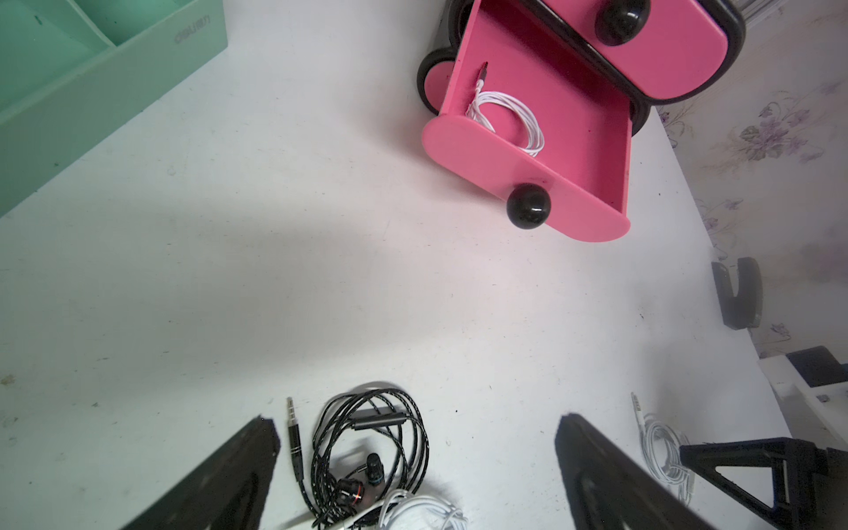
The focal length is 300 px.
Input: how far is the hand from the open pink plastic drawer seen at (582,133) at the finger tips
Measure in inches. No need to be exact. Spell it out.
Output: twelve inches
